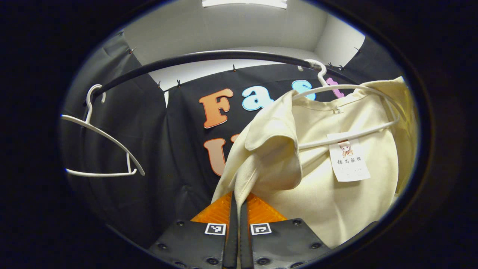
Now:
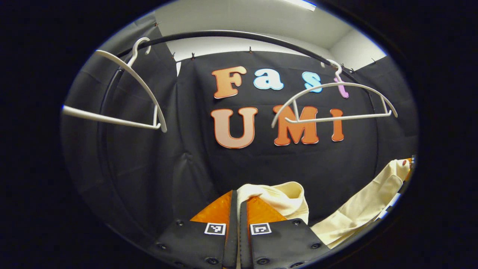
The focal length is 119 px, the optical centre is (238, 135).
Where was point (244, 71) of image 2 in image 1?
[230, 93]
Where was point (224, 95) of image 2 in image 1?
[214, 124]
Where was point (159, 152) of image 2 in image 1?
[157, 187]
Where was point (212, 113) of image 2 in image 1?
[205, 144]
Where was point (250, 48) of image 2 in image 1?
[233, 66]
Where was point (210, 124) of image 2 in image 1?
[205, 155]
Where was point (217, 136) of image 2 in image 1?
[213, 167]
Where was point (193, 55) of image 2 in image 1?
[179, 82]
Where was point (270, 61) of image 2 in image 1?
[255, 77]
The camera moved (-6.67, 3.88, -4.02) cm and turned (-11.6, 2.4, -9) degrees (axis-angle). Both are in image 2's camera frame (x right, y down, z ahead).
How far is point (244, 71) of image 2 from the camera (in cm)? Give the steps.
In image 1: (230, 93)
Lens distortion: too large to triangulate
Depth ~ 78.4 cm
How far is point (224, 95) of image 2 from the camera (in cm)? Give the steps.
In image 1: (214, 124)
Lens distortion: too large to triangulate
Depth ~ 78.7 cm
